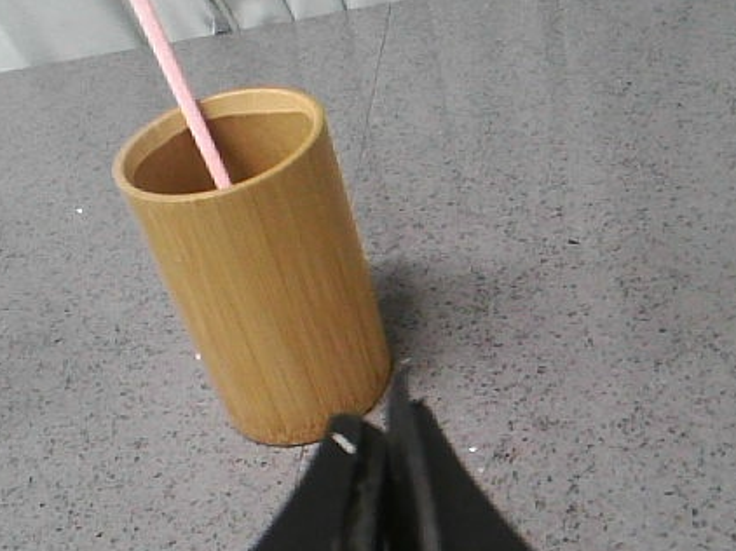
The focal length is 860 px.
how far to the pale pink chopstick at <157, 37> from the fingertips
Answer in a sentence.
Right now, the pale pink chopstick at <157, 37> is 26 centimetres from the gripper tips.
Forward distance along the tool axis, fingertips to the yellow-brown bamboo cylinder at <258, 264>? Answer in a sentence.
The gripper's remaining advance to be level with the yellow-brown bamboo cylinder at <258, 264> is 19 centimetres.
Operator check: the yellow-brown bamboo cylinder at <258, 264> left or right of TCP? Answer in a sentence.
The lateral correction needed for the yellow-brown bamboo cylinder at <258, 264> is to the left.
